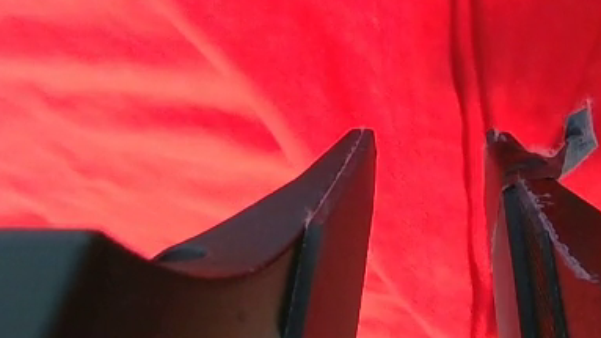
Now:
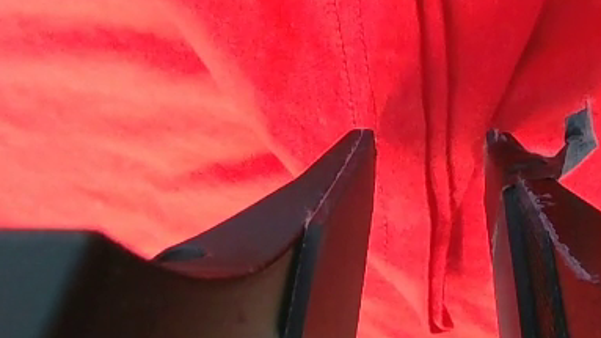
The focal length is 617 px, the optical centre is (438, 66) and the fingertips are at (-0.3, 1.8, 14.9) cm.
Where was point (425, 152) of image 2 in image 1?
[467, 226]
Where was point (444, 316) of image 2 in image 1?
out of view
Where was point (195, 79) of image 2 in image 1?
[269, 154]
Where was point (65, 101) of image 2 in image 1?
[159, 166]
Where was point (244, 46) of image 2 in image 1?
[311, 129]
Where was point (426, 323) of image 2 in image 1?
out of view
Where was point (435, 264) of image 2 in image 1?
[477, 328]
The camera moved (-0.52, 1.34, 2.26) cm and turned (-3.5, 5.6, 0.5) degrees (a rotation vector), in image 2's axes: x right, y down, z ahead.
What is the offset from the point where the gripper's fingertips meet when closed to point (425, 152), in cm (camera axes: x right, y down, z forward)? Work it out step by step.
In image 1: (467, 226)
Lens distortion: small
Without the rotation = (467, 226) rotated by (3.5, -5.6, -0.5) degrees = (408, 186)
Disparity in y = 186 - 152 = 34 px
Pixels from centre = 186 - 66 = 120 px
Depth = (focal length * move down - pixels from centre * move ahead) / disparity = (617 * 1.34 - 120 * 2.26) / 34 = (826.78 - 271.2) / 34 = 555.58 / 34 = 16.3 cm
Right of the camera = (x - centre x) * depth / focal length = (425 - 438) * 16.3 / 617 = -0.3 cm
Down from the camera = (y - centre y) * depth / focal length = (152 - 66) * 16.3 / 617 = 2.3 cm
From the fingertips = (right, down, depth) - fingertips = (-0.3, 2.3, 16.3) - (-0.3, 1.8, 14.9) = (0.0, 0.5, 1.4) cm
Is that point where the fingertips would close? maybe
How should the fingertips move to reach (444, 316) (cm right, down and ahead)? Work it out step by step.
In image 1: out of view, so can't triangulate
Depth by eye ≈ 18.9 cm
Right of the camera = (x - centre x) * depth / focal length = (444 - 438) * 18.9 / 617 = 0.2 cm
Down from the camera = (y - centre y) * depth / focal length = (316 - 66) * 18.9 / 617 = 7.7 cm
From the fingertips = (right, down, depth) - fingertips = (0.2, 7.7, 18.9) - (-0.3, 1.8, 14.9) = (0.5, 5.9, 4.0) cm
Is that point where the fingertips would close? no
